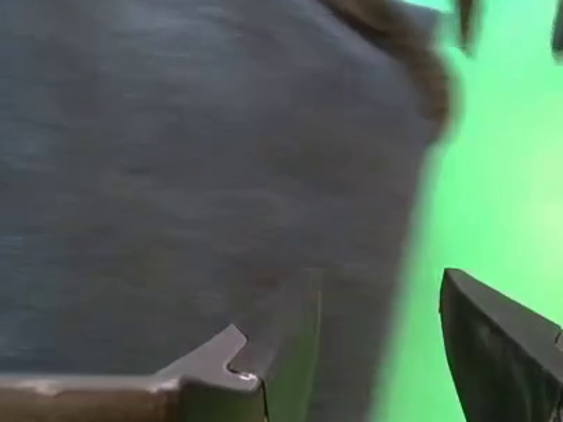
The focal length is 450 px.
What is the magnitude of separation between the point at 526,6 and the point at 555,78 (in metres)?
0.04

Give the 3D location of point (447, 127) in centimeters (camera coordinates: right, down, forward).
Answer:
(7.9, -3.9, 20.5)

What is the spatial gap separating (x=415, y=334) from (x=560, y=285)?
0.257 ft

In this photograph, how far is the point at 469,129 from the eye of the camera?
20.7 centimetres

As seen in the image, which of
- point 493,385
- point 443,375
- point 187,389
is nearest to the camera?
point 187,389

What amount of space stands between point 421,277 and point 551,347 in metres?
0.12

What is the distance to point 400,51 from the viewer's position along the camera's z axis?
210 millimetres

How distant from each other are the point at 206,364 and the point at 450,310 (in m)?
0.05

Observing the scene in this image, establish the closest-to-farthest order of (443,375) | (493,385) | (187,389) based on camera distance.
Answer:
1. (187,389)
2. (493,385)
3. (443,375)

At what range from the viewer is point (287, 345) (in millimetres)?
70

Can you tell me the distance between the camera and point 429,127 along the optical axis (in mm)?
202

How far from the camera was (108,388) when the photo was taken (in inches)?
1.46

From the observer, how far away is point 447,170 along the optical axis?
0.20 m

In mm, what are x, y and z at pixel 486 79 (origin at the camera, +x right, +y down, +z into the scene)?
(103, -66, 216)

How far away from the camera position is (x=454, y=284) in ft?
0.29

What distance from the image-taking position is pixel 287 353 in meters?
0.07

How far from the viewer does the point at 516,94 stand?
21.7cm

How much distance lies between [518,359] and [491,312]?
0.01m

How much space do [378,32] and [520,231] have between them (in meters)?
0.12

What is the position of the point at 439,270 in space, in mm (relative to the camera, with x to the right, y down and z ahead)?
(68, 25, 186)

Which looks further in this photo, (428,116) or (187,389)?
(428,116)

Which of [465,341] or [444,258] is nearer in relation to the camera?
[465,341]

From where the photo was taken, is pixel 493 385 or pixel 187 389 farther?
pixel 493 385
